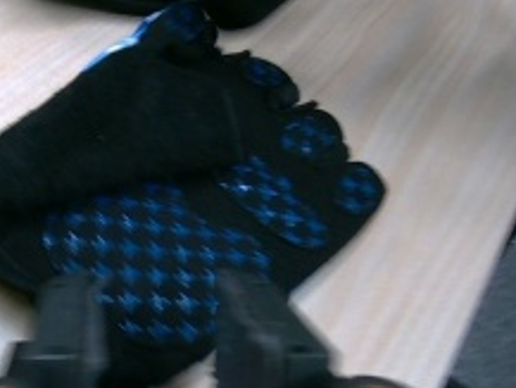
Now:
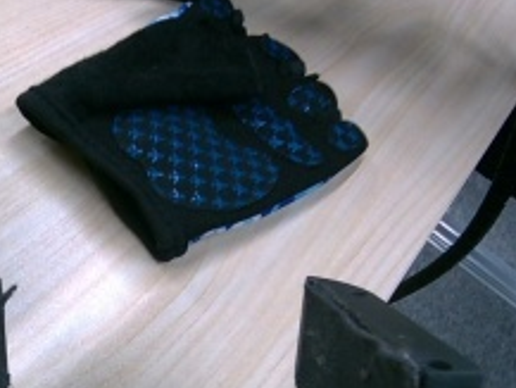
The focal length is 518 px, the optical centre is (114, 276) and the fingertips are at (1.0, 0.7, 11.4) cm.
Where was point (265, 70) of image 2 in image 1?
[248, 110]
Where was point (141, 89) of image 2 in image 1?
[79, 180]
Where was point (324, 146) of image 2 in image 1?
[330, 209]
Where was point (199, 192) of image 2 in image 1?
[161, 319]
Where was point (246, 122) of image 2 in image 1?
[227, 187]
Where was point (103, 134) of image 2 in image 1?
[31, 252]
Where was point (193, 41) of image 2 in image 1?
[153, 85]
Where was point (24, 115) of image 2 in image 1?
out of view
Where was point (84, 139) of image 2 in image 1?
[5, 264]
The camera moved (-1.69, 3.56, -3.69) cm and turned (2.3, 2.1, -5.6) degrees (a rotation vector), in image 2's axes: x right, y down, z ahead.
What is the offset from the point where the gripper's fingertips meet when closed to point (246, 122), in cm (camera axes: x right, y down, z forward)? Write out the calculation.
In image 1: (227, 187)
Lens distortion: small
With the camera's turn undone = (227, 187) rotated by (-2.3, -2.1, 5.6) degrees = (214, 219)
Shift in y = 219 - 122 = 97 px
Pixels from centre = 219 - 276 = -57 px
Depth = (focal length * move down - pixels from centre * move ahead) / shift = (518 * 3.56 - (-57) * (-3.69)) / 97 = (1844.08 - 210.33) / 97 = 1633.75 / 97 = 16.8 cm
Right of the camera = (x - centre x) * depth / focal length = (246 - 114) * 16.8 / 518 = 4.3 cm
Down from the camera = (y - centre y) * depth / focal length = (122 - 276) * 16.8 / 518 = -5.0 cm
From the fingertips = (right, down, depth) - fingertips = (4.3, -5.0, 16.8) - (1.0, 0.7, 11.4) = (3.3, -5.7, 5.4) cm
If I closed now, would that point be between the fingertips? no
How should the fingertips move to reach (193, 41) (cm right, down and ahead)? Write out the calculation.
In image 1: (153, 85)
Lens distortion: small
With the camera's turn undone = (153, 85) rotated by (-2.3, -2.1, 5.6) degrees = (151, 112)
Shift in y = 112 - 41 = 71 px
Pixels from centre = 112 - 276 = -164 px
Depth = (focal length * move down - pixels from centre * move ahead) / shift = (518 * 3.56 - (-164) * (-3.69)) / 71 = (1844.08 - 605.16) / 71 = 1238.92 / 71 = 17.4 cm
Right of the camera = (x - centre x) * depth / focal length = (193 - 114) * 17.4 / 518 = 2.7 cm
Down from the camera = (y - centre y) * depth / focal length = (41 - 276) * 17.4 / 518 = -7.9 cm
From the fingertips = (right, down, depth) - fingertips = (2.7, -7.9, 17.4) - (1.0, 0.7, 11.4) = (1.7, -8.6, 6.0) cm
If I closed now, would that point be between the fingertips? no
